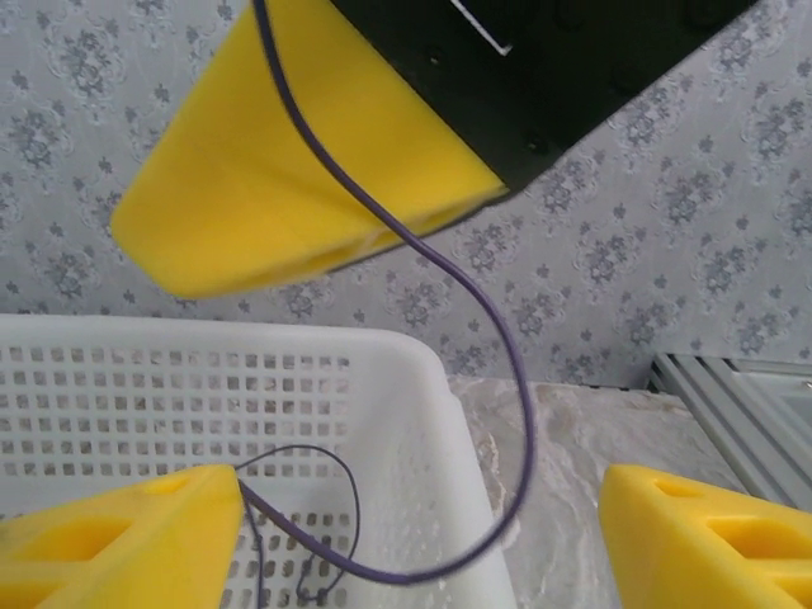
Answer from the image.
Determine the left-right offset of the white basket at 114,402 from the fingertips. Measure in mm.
Relative to the jaws, the side-to-side position of the white basket at 114,402 is 173 mm left.
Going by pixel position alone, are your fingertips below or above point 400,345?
In the photo, the fingertips are below point 400,345.
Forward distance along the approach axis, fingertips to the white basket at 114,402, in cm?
Along the tool axis, the white basket at 114,402 sits beyond the tool tip by 15.9 cm.
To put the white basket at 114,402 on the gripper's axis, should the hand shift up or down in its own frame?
In the gripper's own frame, pointing straight at the white basket at 114,402 requires the gripper to move down.
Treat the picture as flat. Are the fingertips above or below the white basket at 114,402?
The fingertips appear below the white basket at 114,402 in the picture.
